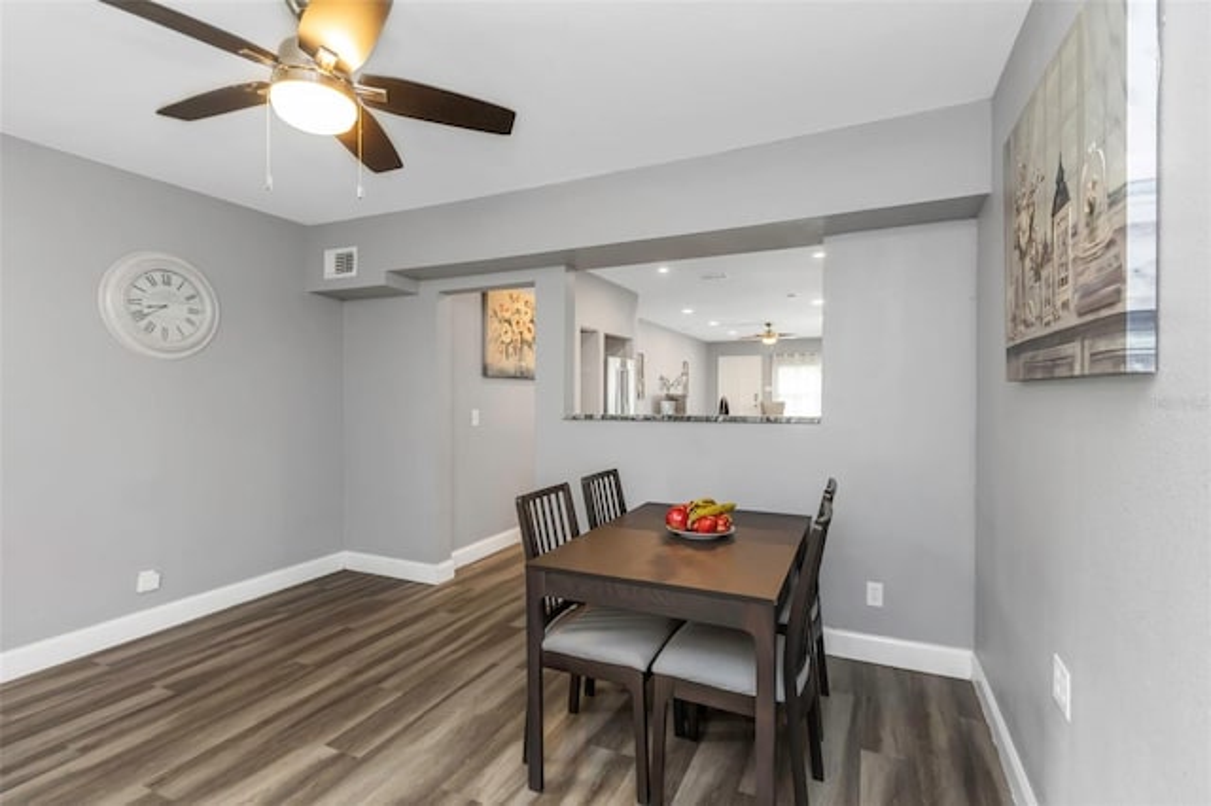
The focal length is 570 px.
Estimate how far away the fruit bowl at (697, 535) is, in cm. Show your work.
Edges: (667, 531), (736, 531)
Actual size ~ 26.4 cm
Size in the image = 736 - 667 = 69 px
Distance = focal length * actual size / size in the image = 570 * 26.4 / 69 = 218.1 cm
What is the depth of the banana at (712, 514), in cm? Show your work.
Edges: (683, 508), (735, 506)
Actual size ~ 21.0 cm
Size in the image = sqrt((735 - 683)**2 + (508 - 506)**2) = 52 px
Distance = focal length * actual size / size in the image = 570 * 21.0 / 52 = 230.2 cm
